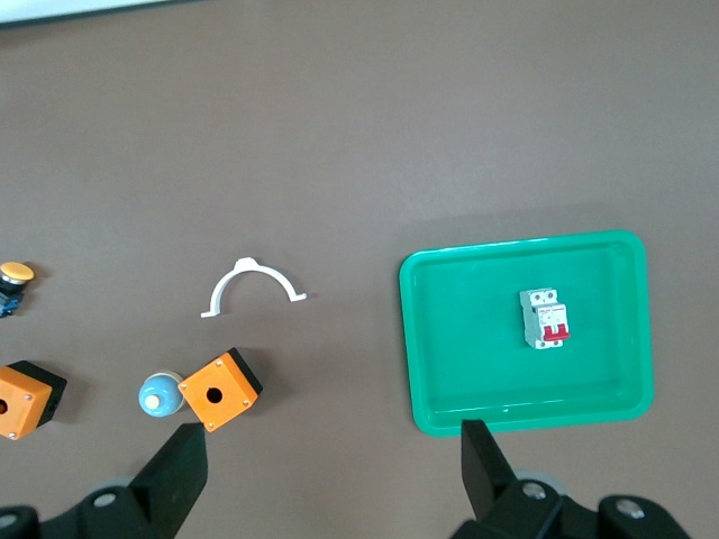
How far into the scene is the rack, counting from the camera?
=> No rack in this image.
how far apart pixel (156,459) and the breaker located at (543,318)
=> 20.4 inches.
